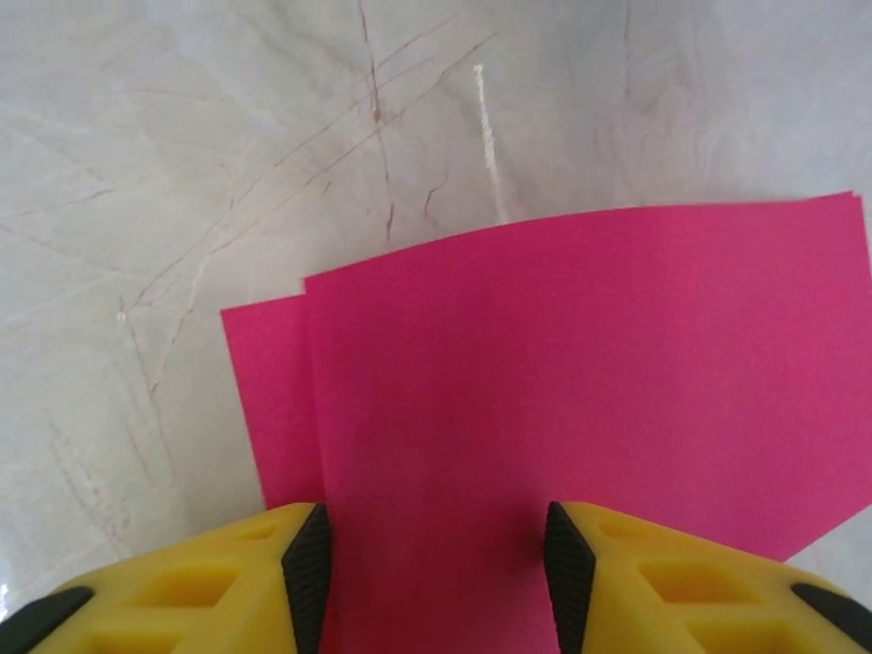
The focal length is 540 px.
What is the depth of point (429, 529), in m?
0.11
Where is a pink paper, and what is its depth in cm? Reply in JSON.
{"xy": [267, 341], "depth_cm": 10.2}
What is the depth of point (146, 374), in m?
0.10
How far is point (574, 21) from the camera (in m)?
0.13
